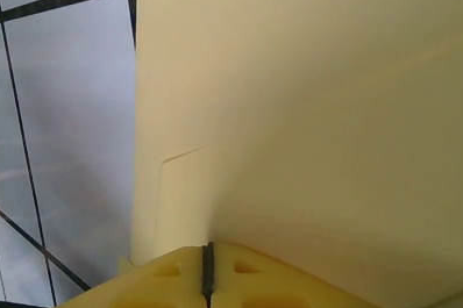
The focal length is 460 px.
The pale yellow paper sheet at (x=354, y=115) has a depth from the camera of 6 cm.
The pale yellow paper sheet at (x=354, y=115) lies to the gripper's right.
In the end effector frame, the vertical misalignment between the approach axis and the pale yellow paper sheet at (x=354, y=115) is 4 cm up.
